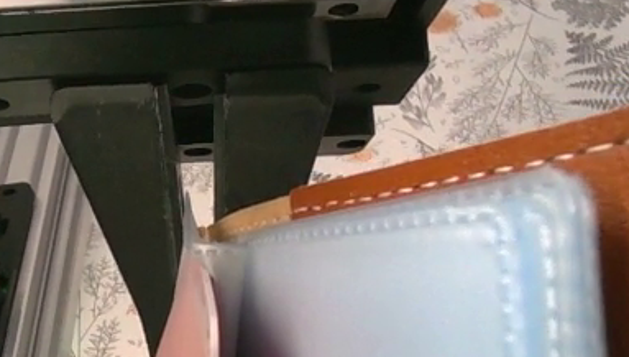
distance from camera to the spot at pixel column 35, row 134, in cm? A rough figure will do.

57 cm

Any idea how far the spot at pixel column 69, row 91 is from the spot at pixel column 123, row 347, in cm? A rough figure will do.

33 cm

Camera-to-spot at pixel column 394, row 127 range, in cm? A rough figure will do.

53 cm

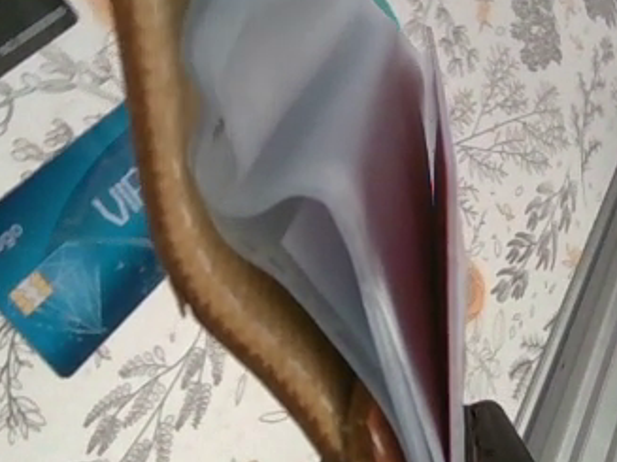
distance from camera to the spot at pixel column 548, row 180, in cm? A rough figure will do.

45 cm

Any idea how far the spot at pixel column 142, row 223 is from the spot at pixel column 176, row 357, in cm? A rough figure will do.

5 cm

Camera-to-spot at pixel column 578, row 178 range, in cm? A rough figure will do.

47 cm

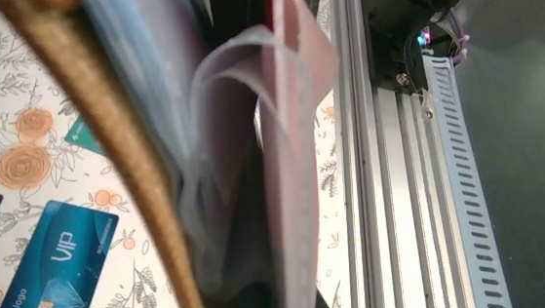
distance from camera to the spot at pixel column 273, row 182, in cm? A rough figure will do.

6 cm

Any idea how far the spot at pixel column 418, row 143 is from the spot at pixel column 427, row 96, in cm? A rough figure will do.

7 cm

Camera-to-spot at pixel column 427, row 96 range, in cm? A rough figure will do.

49 cm

